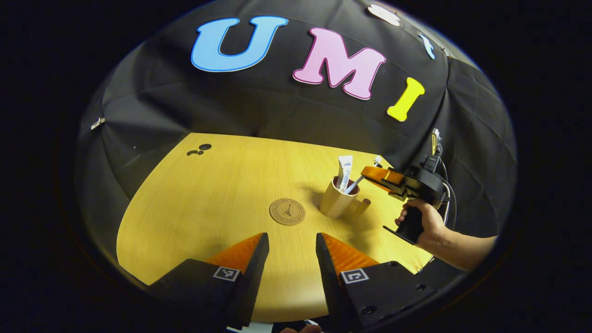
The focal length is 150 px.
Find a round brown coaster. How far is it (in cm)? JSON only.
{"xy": [287, 211], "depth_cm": 36.5}
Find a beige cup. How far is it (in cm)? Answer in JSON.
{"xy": [339, 198], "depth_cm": 33.6}
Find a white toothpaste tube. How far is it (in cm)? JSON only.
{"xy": [344, 171], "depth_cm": 32.8}
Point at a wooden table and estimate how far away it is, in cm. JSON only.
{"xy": [208, 199], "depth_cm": 33.5}
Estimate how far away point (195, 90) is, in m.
0.406
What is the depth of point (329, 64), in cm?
41.1
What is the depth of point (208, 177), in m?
0.400
